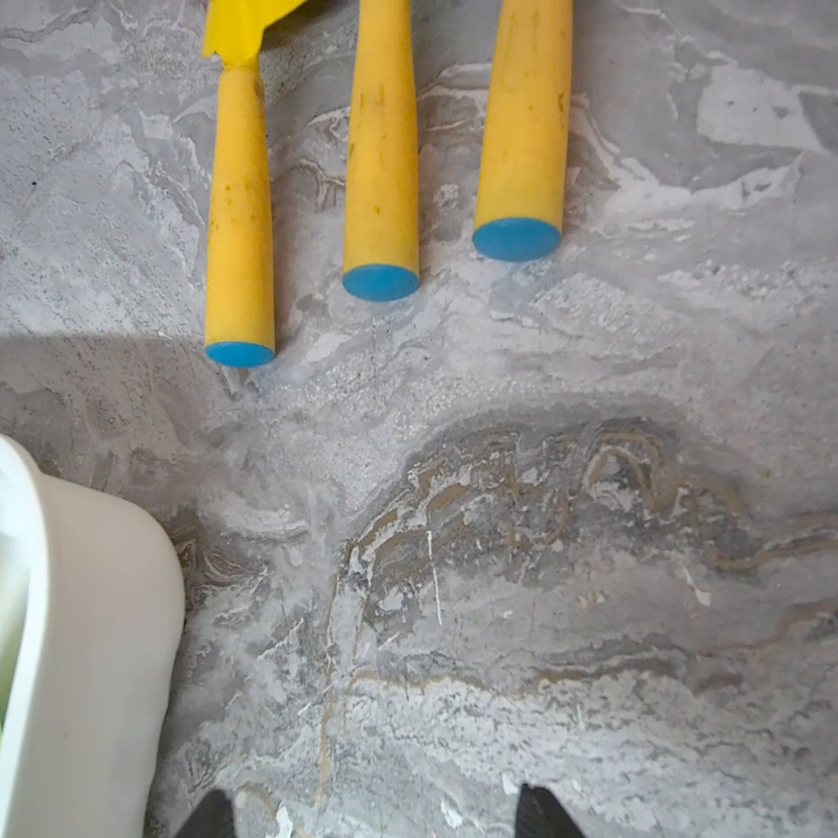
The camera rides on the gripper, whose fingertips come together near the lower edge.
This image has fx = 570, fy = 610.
alignment offset from the gripper axis to the yellow shovel seen at (242, 174): Left 5 centimetres, then up 9 centimetres
TCP to the yellow shovel seen at (242, 174) along tool axis: 17 centimetres
